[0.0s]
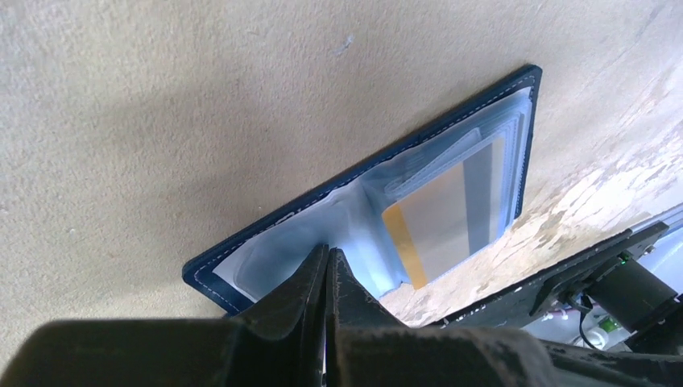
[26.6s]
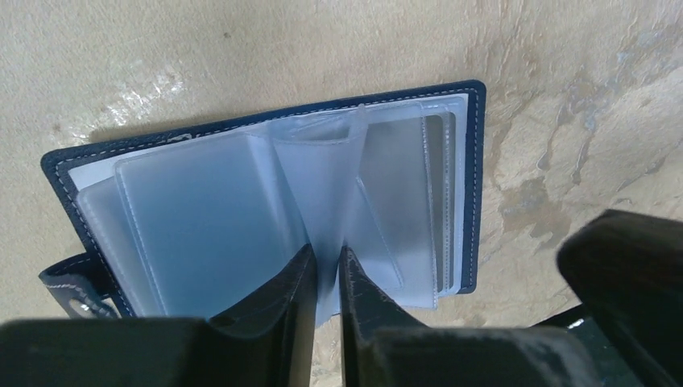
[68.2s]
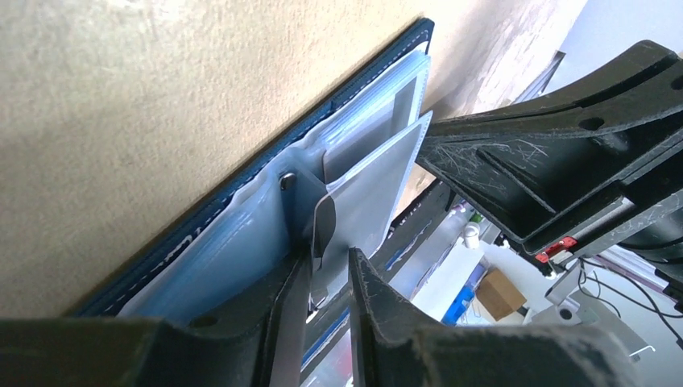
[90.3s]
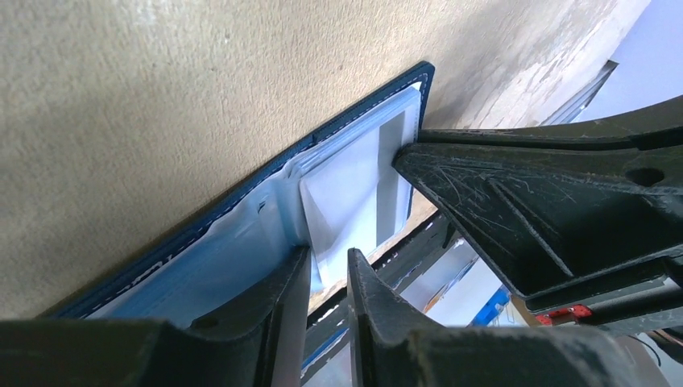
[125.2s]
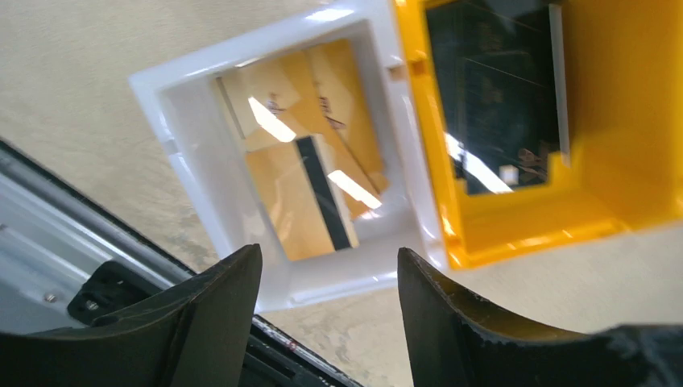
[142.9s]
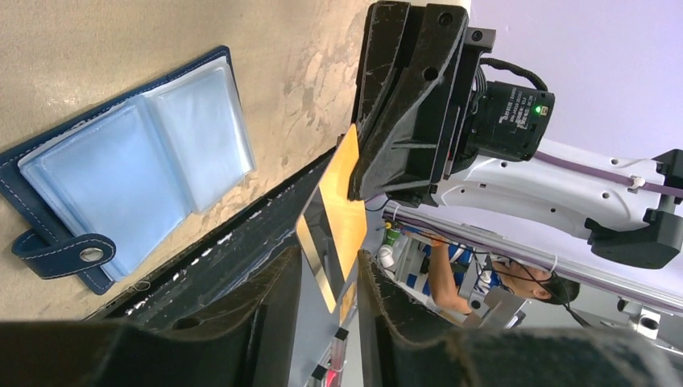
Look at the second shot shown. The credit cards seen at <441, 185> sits 6 inches from the camera.
